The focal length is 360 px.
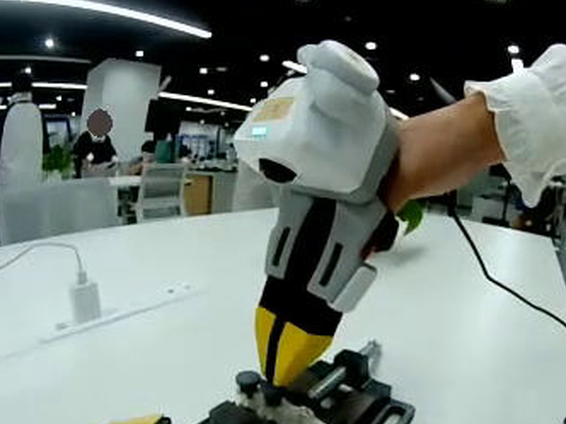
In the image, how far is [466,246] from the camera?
112.7cm

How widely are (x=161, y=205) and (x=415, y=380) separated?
3086 mm

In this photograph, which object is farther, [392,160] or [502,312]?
[502,312]

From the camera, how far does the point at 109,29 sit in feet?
14.218

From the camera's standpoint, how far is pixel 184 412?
0.276 metres

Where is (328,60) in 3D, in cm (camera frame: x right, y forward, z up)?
(1.8, 16.0, 7.3)

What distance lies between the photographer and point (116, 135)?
17.358 ft

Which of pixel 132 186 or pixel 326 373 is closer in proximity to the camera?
pixel 326 373

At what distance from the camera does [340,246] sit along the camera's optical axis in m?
0.207

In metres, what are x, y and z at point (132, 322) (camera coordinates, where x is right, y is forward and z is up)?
(-0.212, 0.445, -0.139)

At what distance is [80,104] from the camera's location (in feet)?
18.096

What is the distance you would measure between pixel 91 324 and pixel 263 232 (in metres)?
0.711

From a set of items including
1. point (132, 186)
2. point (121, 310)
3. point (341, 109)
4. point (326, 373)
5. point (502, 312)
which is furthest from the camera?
point (132, 186)

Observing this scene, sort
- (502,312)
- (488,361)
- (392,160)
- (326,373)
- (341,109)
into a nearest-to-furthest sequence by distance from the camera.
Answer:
(341,109) → (392,160) → (326,373) → (488,361) → (502,312)

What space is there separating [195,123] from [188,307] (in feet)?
20.469

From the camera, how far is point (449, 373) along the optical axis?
34.3cm

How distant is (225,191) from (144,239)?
13.032 feet

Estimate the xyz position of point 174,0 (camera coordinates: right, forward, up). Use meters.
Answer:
(-1.415, 3.665, 2.549)

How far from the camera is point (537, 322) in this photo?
478mm

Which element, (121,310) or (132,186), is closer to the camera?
(121,310)

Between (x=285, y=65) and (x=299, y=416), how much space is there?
5.932 meters

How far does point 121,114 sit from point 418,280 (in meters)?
5.755

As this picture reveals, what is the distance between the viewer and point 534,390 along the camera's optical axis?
0.289 metres
